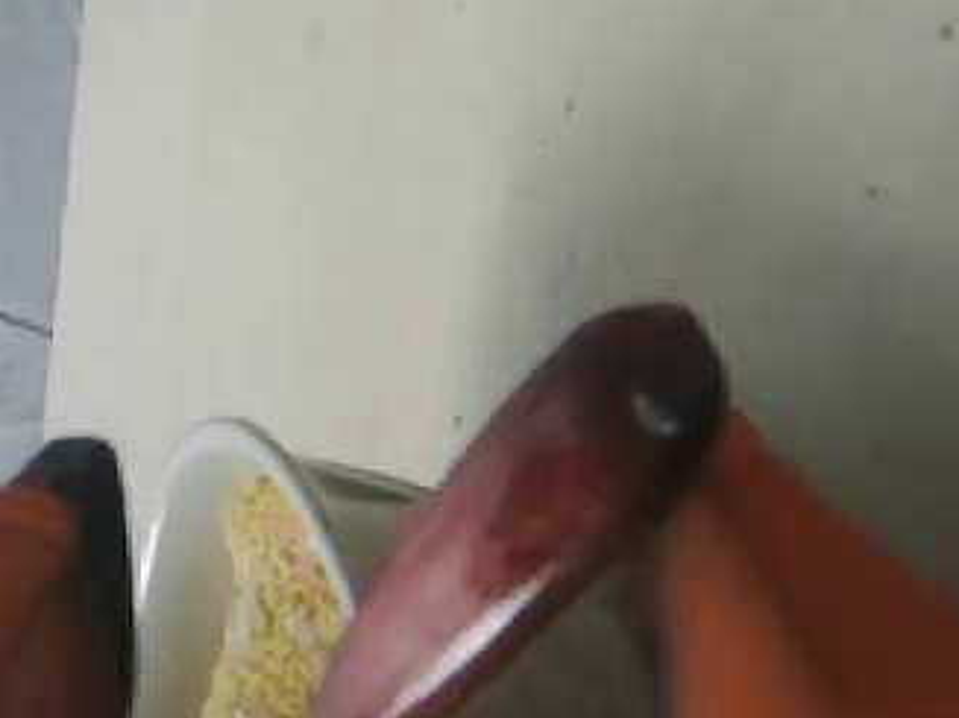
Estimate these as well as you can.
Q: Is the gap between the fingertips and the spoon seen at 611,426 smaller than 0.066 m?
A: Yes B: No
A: A
